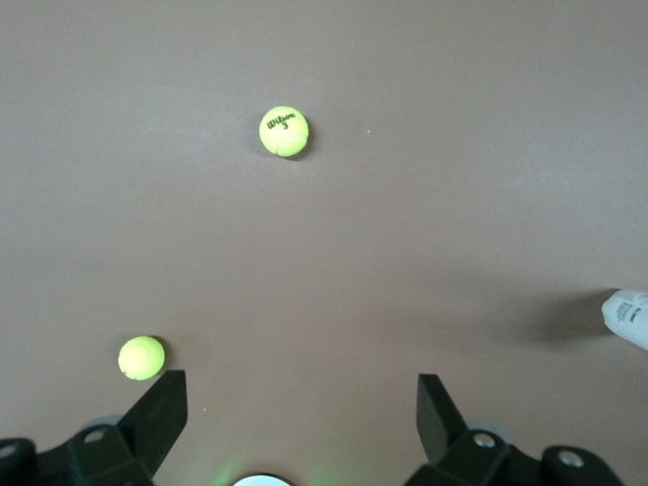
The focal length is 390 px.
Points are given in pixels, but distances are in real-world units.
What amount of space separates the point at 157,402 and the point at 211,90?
0.557 metres

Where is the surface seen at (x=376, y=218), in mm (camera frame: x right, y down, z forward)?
(75, -45, 603)

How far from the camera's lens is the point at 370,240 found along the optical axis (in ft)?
1.995

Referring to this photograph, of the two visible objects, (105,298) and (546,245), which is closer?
(546,245)

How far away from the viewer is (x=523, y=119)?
57.0cm

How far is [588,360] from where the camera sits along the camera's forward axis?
2.023 feet

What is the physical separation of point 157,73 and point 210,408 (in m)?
0.546

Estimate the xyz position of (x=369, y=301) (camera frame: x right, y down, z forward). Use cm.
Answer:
(6.6, 8.5, 62.2)

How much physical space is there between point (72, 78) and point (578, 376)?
3.017ft

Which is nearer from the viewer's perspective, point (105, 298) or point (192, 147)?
point (192, 147)

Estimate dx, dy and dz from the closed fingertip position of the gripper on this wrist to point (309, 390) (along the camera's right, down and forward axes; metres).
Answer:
(-0.019, 0.175, 0.485)

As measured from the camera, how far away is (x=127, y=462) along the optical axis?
9.2 centimetres

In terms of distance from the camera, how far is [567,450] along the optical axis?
11.4 cm

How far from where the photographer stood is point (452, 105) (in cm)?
57.3

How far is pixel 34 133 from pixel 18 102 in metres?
0.050

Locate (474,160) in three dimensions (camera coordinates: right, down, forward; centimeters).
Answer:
(21.9, -12.9, 58.2)

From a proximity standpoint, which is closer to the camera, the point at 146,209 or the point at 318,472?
the point at 146,209

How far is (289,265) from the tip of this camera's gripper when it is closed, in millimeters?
460

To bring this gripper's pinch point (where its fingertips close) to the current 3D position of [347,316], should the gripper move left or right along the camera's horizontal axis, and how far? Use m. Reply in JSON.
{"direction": "right", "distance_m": 0.043}

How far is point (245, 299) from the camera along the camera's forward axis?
2.076ft

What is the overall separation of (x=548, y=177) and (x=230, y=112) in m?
0.487

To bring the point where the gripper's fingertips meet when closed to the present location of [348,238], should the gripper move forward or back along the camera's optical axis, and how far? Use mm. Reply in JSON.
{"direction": "forward", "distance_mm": 445}

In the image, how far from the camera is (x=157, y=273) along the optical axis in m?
0.635

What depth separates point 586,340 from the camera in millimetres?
613

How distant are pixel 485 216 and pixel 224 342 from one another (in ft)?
1.513
